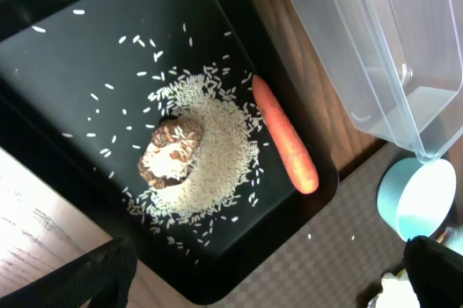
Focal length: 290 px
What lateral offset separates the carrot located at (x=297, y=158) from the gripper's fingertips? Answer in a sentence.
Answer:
Taken left-right from the claw, the carrot located at (x=297, y=158) is located 25 millimeters to the right.
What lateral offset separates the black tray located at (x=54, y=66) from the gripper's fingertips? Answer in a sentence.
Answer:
Taken left-right from the claw, the black tray located at (x=54, y=66) is located 152 millimeters to the left.
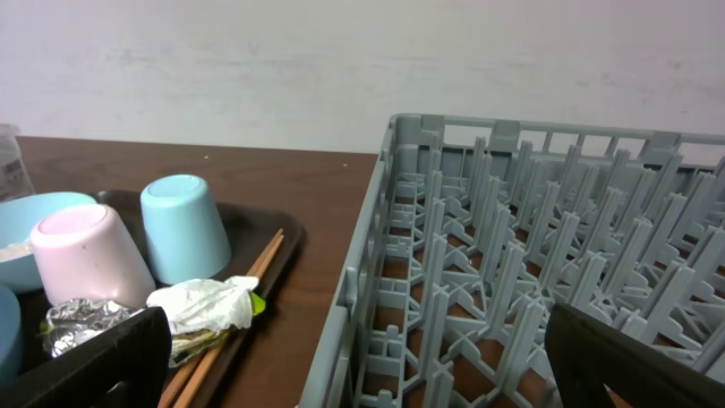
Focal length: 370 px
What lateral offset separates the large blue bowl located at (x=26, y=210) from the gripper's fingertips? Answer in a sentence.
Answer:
Taken left-right from the claw, the large blue bowl located at (x=26, y=210) is located 324 millimeters to the left.
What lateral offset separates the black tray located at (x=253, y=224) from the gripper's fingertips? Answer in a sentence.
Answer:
Taken left-right from the claw, the black tray located at (x=253, y=224) is located 124 millimeters to the left.
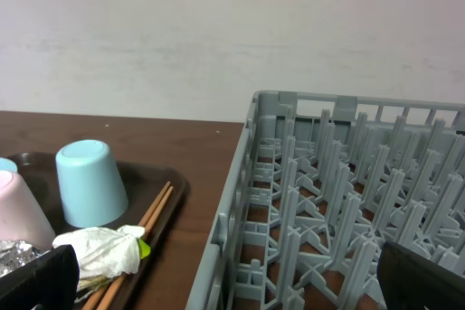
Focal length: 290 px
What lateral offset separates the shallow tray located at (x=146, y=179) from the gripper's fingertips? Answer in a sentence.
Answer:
Taken left-right from the claw, the shallow tray located at (x=146, y=179) is located 121 millimeters to the left.
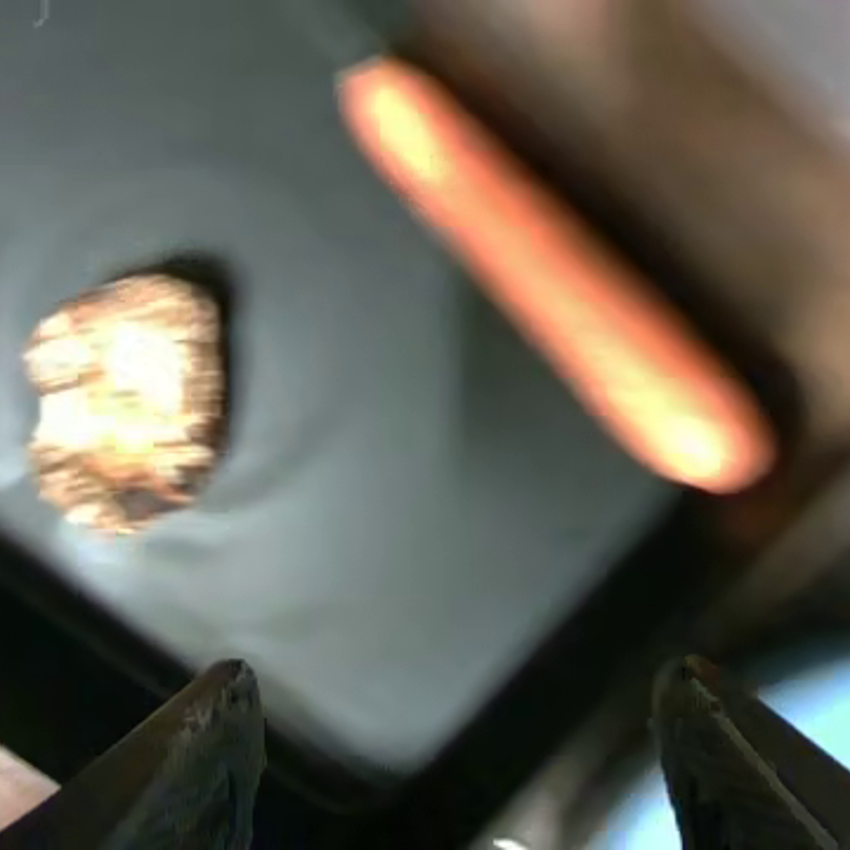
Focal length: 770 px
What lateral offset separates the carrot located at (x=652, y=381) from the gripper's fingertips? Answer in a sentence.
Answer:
Taken left-right from the claw, the carrot located at (x=652, y=381) is located 47 millimeters to the right.
